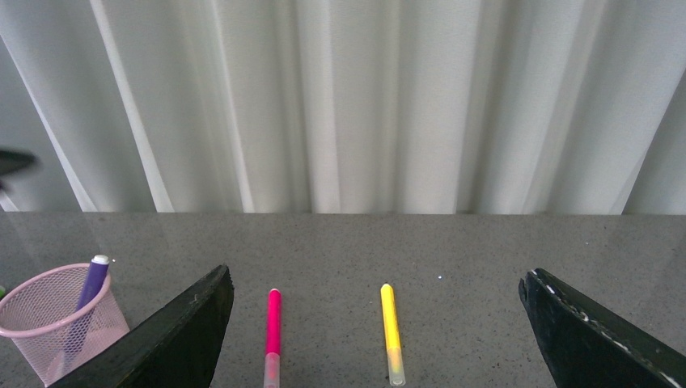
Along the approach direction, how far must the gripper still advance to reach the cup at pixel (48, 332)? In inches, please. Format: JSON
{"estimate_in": 3.1}

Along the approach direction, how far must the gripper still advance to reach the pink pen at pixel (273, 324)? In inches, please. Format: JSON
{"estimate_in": 6.4}

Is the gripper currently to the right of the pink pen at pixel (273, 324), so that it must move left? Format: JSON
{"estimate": true}

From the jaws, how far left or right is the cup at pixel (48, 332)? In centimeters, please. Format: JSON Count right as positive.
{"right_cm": -24.6}

